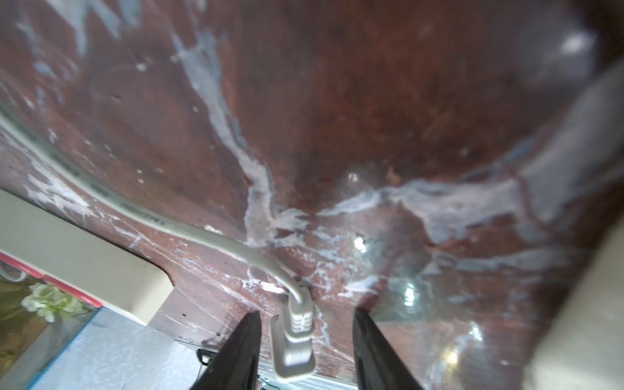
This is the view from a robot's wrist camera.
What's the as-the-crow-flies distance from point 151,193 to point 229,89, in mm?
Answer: About 62 millimetres.
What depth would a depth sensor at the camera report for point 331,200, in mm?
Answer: About 55 millimetres.
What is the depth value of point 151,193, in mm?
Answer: About 83 millimetres.
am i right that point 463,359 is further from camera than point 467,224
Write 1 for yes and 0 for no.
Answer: 1
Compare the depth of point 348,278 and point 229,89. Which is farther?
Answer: Point 348,278.
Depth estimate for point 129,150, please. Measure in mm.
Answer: About 69 millimetres.
